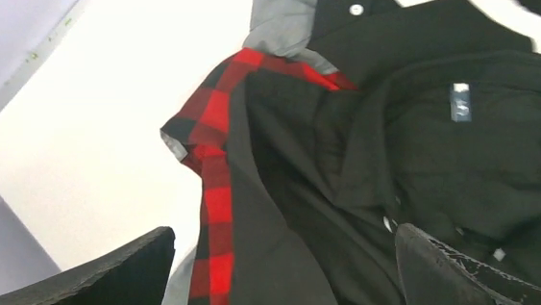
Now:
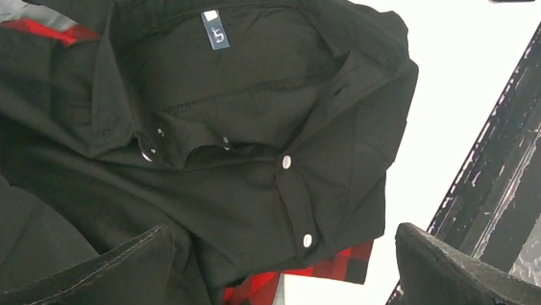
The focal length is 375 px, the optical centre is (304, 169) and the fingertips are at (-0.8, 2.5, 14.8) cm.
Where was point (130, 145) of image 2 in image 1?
[373, 208]
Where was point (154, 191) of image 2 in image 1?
[378, 249]
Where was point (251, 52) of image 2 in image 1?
[491, 133]
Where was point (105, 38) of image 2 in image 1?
[373, 102]
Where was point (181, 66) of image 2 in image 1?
[421, 133]
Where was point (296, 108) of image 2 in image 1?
[530, 210]
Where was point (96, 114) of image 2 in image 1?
[347, 167]
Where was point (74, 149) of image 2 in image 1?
[324, 194]
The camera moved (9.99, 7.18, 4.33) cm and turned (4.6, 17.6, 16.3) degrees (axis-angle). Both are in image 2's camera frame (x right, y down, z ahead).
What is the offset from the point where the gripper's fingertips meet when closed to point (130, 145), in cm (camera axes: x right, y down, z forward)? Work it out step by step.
In image 1: (373, 208)
Lens distortion: small
Corrected for the turn = (373, 208) rotated by (-4.6, -17.6, -16.3) degrees = (271, 233)
Disparity in x = 271 − 130 = 141 px
Pixels from centre = 271 − 304 = -33 px
Depth = (focal length × move right − pixels from centre × move ahead) / disparity = (375 × 9.99 − (-33) × 4.33) / 141 = (3746.25 − (-142.89)) / 141 = 3889.14 / 141 = 27.6 cm
Right of the camera = (x − centre x) × depth / focal length = (130 − 304) × 27.6 / 375 = -12.8 cm
Down from the camera = (y − centre y) × depth / focal length = (145 − 169) × 27.6 / 375 = -1.8 cm
From the fingertips = (right, down, depth) − fingertips = (-12.8, -1.8, 27.6) − (-0.8, 2.5, 14.8) = (-12.0, -4.3, 12.8) cm
Is that point where the fingertips would close? no
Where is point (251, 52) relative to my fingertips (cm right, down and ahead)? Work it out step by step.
In image 1: (491, 133)
Lens distortion: small
Corrected for the turn = (491, 133) rotated by (-4.6, -17.6, -16.3) degrees = (352, 134)
Disparity in x = 352 − 251 = 101 px
Pixels from centre = 352 − 304 = 48 px
Depth = (focal length × move right − pixels from centre × move ahead) / disparity = (375 × 9.99 − 48 × 4.33) / 101 = (3746.25 − 207.84) / 101 = 3538.41 / 101 = 35.0 cm
Right of the camera = (x − centre x) × depth / focal length = (251 − 304) × 35.0 / 375 = -4.9 cm
Down from the camera = (y − centre y) × depth / focal length = (52 − 169) × 35.0 / 375 = -10.9 cm
From the fingertips = (right, down, depth) − fingertips = (-4.9, -10.9, 35.0) − (-0.8, 2.5, 14.8) = (-4.1, -13.4, 20.2) cm
Is that point where the fingertips would close? no
